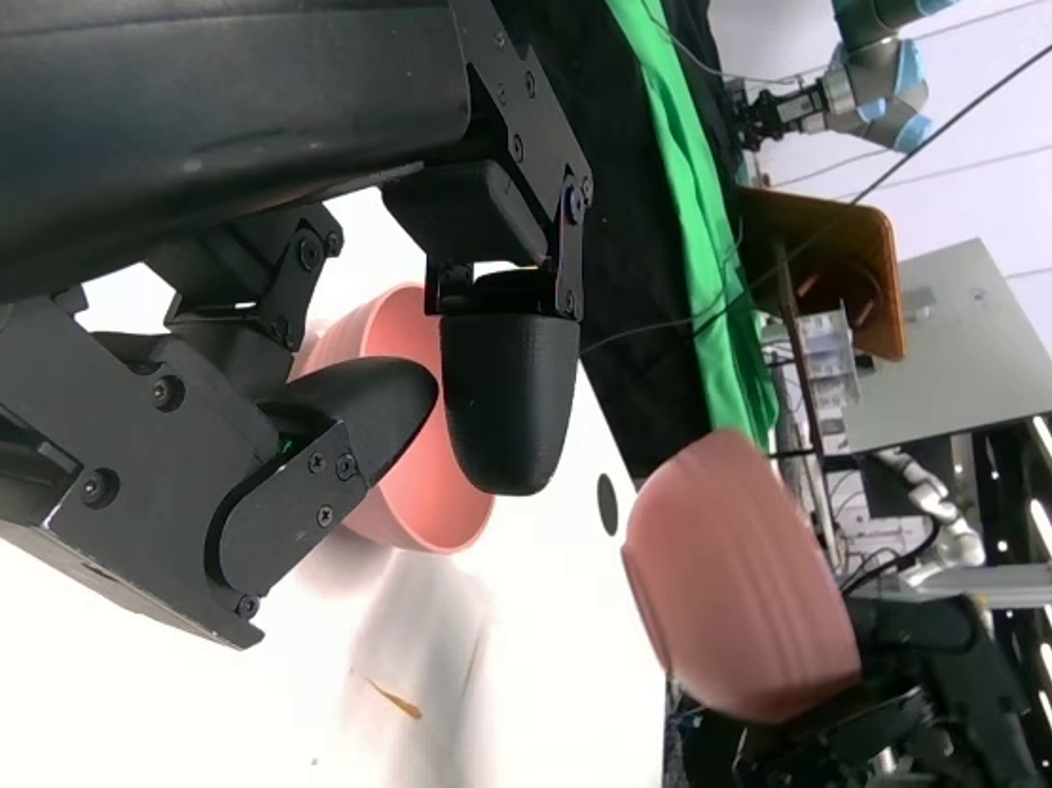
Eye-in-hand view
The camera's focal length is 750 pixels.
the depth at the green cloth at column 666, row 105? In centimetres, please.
It's 98.0 centimetres away.
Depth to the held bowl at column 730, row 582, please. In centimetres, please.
Close to 26.8 centimetres.
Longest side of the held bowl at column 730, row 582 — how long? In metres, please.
It measures roughly 0.103 metres.
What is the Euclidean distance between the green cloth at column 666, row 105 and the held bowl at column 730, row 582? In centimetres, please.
About 82.5 centimetres, straight-line.
